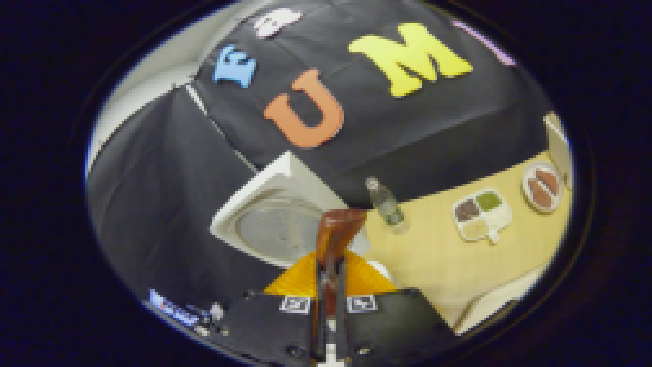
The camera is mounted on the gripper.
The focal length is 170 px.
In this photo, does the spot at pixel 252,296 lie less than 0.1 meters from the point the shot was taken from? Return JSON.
{"value": true}

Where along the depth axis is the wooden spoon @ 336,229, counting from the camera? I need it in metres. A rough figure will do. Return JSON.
{"value_m": 0.09}

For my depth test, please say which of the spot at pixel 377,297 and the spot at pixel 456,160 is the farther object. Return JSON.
{"value": "spot at pixel 456,160"}

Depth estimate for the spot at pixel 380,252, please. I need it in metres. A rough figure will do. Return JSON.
{"value_m": 0.44}

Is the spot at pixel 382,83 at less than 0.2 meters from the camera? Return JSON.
{"value": false}

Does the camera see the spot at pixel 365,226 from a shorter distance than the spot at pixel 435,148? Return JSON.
{"value": false}

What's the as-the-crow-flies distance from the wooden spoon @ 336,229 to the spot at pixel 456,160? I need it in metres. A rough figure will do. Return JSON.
{"value_m": 0.58}

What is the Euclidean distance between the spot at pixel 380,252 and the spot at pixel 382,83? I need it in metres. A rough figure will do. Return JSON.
{"value_m": 0.60}

